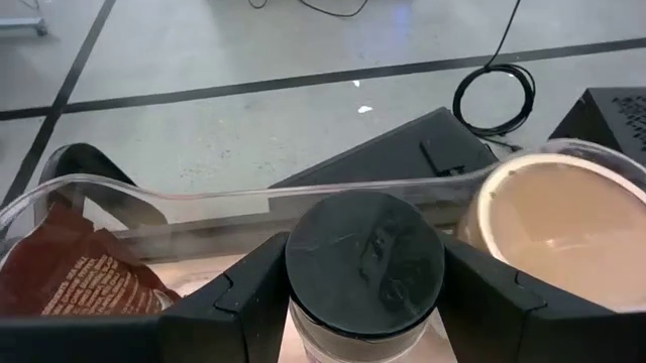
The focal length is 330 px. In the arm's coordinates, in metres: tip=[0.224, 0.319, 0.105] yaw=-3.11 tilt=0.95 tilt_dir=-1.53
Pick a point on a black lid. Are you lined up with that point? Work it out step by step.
Black lid: pixel (364, 264)
Spot straight below the gripper: (355, 241)
Offset right in the image ≈ 0.001 m
Offset up in the image ≈ -0.014 m
Image right, in the arm's axes = (cos(yaw), sin(yaw)) = (cos(-3.11), sin(-3.11)) = (-1.000, -0.032)
Image up, in the arm's axes = (-sin(yaw), cos(yaw)) = (0.032, -1.000)
Move = offset right × image right + offset up × image up = 0.001 × (-1.000, -0.032) + (-0.014) × (0.032, -1.000) = (-0.001, 0.014) m
New position = tip + move = (0.224, 0.319) + (-0.001, 0.014) = (0.223, 0.333) m
Distance to move = √((-0.001)² + 0.014²) = 0.014 m
Lined up (within 0.02 m)? 0.014 < 0.02, so yes
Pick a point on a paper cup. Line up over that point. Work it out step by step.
Paper cup: pixel (565, 218)
Spot straight below the gripper: (355, 241)
Offset right in the image ≈ 0.064 m
Offset up in the image ≈ 0.001 m
Image right, in the arm's axes = (cos(yaw), sin(yaw)) = (cos(-3.11), sin(-3.11)) = (-1.000, -0.032)
Image up, in the arm's axes = (-sin(yaw), cos(yaw)) = (0.032, -1.000)
Move = offset right × image right + offset up × image up = 0.064 × (-1.000, -0.032) + 0.001 × (0.032, -1.000) = (-0.064, -0.003) m
New position = tip + move = (0.224, 0.319) + (-0.064, -0.003) = (0.160, 0.316) m
Distance to move = √((-0.064)² + (-0.003)²) = 0.064 m
Lined up to begin with (within 0.02 m)? 0.064 ≥ 0.02, so no
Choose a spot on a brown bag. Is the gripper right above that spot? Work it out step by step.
Brown bag: pixel (70, 272)
Spot straight below the gripper: (355, 241)
Offset right in the image ≈ -0.091 m
Offset up in the image ≈ -0.011 m
Image right, in the arm's axes = (cos(yaw), sin(yaw)) = (cos(-3.11), sin(-3.11)) = (-1.000, -0.032)
Image up, in the arm's axes = (-sin(yaw), cos(yaw)) = (0.032, -1.000)
Move = offset right × image right + offset up × image up = -0.091 × (-1.000, -0.032) + (-0.011) × (0.032, -1.000) = (0.091, 0.014) m
New position = tip + move = (0.224, 0.319) + (0.091, 0.014) = (0.315, 0.333) m
Distance to move = √(0.091² + 0.014²) = 0.092 m
Lined up (within 0.02 m)? 0.092 ≥ 0.02, so no
